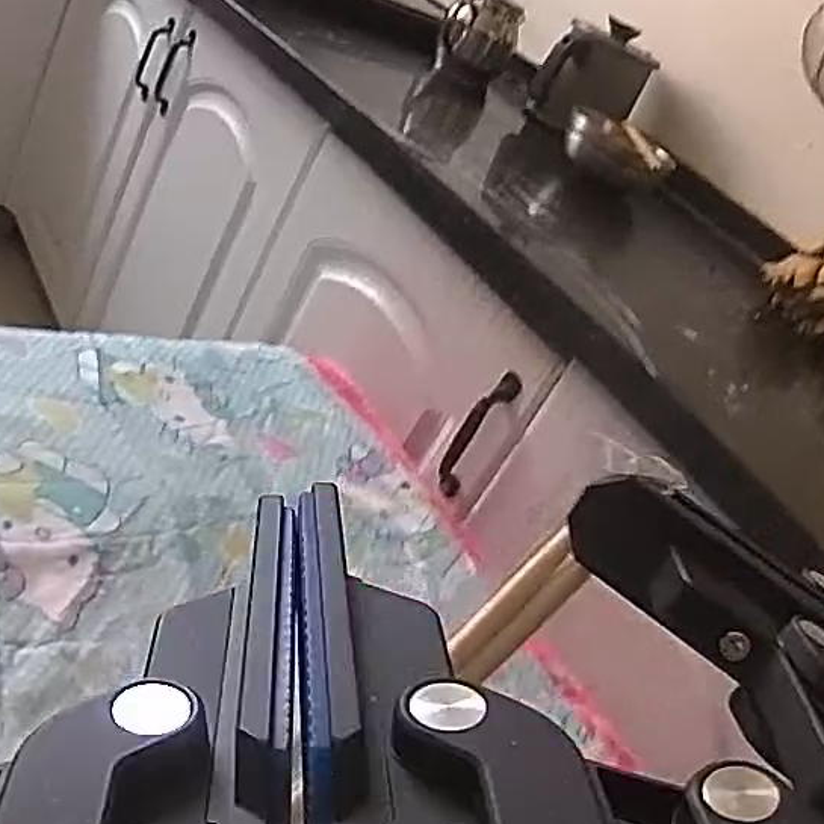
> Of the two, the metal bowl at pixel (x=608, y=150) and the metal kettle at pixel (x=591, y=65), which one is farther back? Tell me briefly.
The metal kettle is further away.
